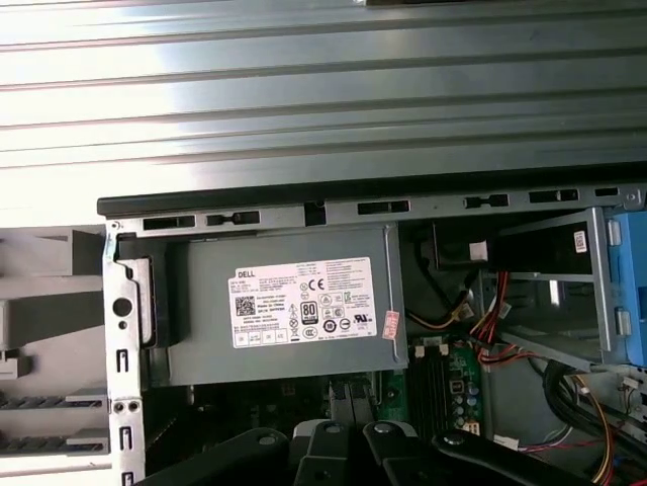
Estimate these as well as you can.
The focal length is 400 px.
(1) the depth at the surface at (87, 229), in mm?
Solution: Close to 371 mm.
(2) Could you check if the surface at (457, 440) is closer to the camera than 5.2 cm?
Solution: No
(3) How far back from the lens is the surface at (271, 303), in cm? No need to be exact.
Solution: 22 cm, roughly.
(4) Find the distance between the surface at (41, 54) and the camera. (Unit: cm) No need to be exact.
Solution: 38 cm from the camera.
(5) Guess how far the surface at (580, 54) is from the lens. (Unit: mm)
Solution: It's roughly 390 mm from the lens.
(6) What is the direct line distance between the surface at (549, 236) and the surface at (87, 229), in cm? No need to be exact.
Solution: Straight line: 39 cm.
